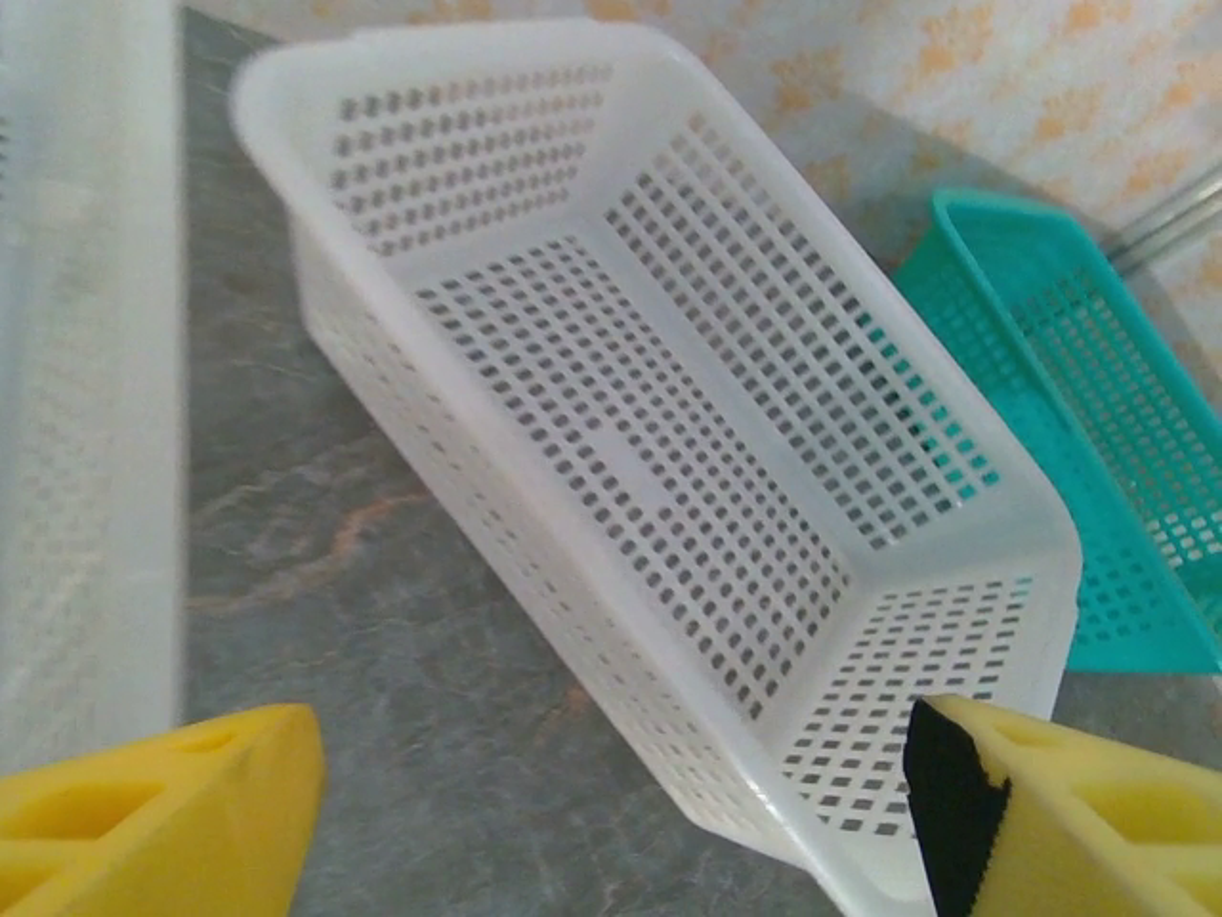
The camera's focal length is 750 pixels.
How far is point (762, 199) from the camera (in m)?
0.39
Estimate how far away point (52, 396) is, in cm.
24.8
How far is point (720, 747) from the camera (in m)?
0.21
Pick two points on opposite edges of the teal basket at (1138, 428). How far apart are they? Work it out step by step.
Actual span ~ 33.3 cm
Edge pixels: (986, 196), (1202, 670)
Apparent span = sqrt((1202 - 986)**2 + (670 - 196)**2) = 521 px
